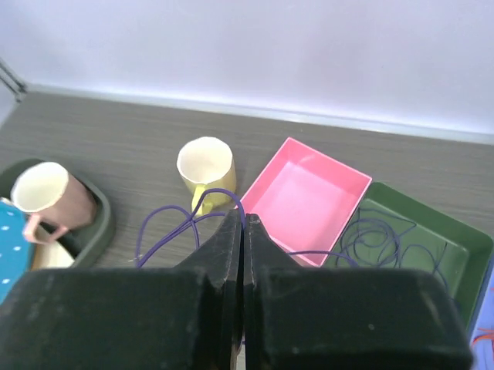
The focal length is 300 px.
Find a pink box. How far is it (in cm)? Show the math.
Pixel: (306, 196)
Opposite edges: (260, 174), (346, 224)
Apparent span = sqrt((346 - 260)^2 + (224 - 174)^2) = 99 px
True span: about 16.3 cm
Depth = focal length * true span / apparent span = 300 * 16.3 / 99 = 49.4 cm
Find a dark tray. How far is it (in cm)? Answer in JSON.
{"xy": [93, 242], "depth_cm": 45.0}
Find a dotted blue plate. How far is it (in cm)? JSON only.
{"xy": [16, 250], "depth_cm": 45.0}
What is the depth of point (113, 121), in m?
0.650
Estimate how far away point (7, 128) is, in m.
0.662
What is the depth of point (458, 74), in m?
0.485
